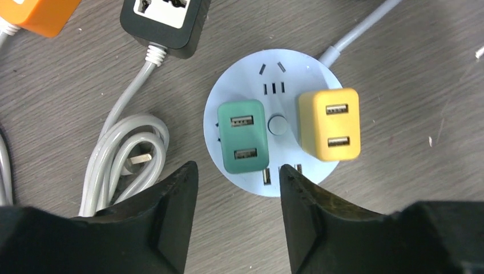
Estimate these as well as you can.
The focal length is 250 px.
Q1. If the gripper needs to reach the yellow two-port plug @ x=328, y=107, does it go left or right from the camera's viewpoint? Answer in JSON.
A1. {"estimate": "right"}

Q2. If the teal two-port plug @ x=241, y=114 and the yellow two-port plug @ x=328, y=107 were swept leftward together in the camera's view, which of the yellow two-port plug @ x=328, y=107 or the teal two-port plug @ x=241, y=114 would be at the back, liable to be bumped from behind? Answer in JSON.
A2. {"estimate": "the yellow two-port plug"}

